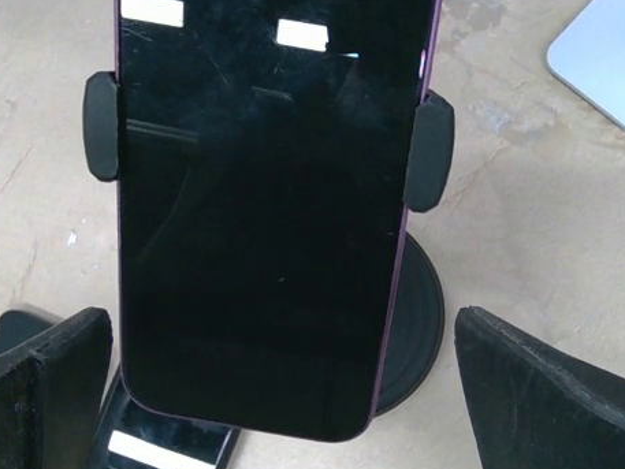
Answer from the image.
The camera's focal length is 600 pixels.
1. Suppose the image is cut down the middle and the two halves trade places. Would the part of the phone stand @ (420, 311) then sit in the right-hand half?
no
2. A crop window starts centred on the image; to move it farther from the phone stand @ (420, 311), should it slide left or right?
left
